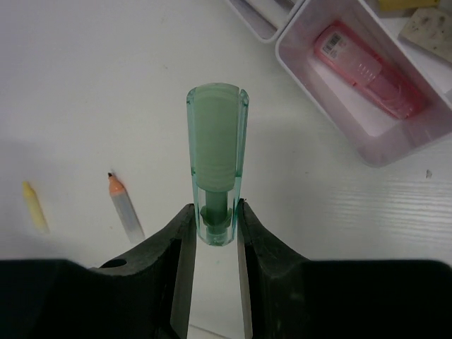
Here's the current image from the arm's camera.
(1) Estimate how far from the lens the orange-tipped grey marker at <118, 193> is. (in centimeters) Roughly is fine.
Solution: Approximately 37 cm
(2) Exceeds 4 cm in width: the green marker at <217, 106>? True or false?
Solution: False
